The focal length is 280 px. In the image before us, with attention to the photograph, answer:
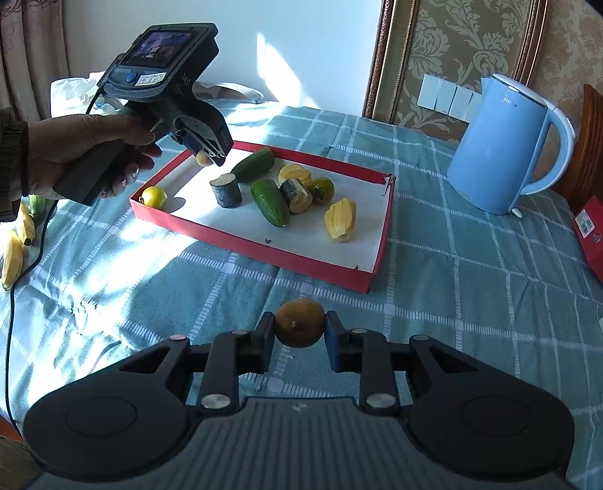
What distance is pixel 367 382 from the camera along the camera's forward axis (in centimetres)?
6.5

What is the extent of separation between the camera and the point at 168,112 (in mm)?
212

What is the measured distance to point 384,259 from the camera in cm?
32.6

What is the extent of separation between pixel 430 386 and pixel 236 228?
30.3cm

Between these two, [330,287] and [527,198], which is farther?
[527,198]

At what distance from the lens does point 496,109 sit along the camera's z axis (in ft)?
1.077

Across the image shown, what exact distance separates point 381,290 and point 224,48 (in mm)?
815

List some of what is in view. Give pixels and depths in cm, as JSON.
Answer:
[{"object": "tall light blue electric kettle", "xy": [498, 147], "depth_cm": 35.4}, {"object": "small round brown fruit", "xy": [300, 323], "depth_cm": 13.4}, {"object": "bench", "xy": [433, 271], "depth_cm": 31.9}]

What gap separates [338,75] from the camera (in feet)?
2.166

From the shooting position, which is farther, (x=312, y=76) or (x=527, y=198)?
(x=312, y=76)

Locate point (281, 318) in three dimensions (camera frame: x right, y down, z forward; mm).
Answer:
(-8, 33, 136)

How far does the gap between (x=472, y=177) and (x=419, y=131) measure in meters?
0.306

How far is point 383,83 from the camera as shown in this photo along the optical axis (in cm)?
57.8

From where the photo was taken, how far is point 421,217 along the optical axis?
386 millimetres

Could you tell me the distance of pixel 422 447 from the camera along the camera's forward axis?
0.132 ft

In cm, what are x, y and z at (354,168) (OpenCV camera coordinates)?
(8.1, -12.1, 39.7)

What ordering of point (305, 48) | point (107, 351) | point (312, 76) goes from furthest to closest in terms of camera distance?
point (312, 76), point (305, 48), point (107, 351)

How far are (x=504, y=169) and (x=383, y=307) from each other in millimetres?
330
